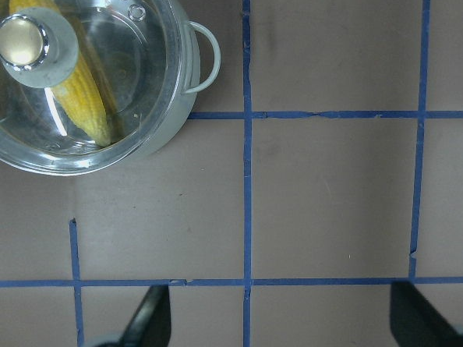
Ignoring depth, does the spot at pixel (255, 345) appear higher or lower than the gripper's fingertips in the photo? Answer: lower
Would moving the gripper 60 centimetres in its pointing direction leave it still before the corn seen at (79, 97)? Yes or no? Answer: no
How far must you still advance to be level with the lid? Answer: around 28.5 centimetres
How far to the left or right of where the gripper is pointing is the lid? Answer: left by 20.2 centimetres
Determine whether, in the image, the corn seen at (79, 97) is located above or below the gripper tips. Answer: above
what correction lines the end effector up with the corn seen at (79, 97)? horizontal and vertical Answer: left by 20.0 centimetres; up by 10.0 centimetres
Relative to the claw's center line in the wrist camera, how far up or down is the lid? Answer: up by 14.7 centimetres
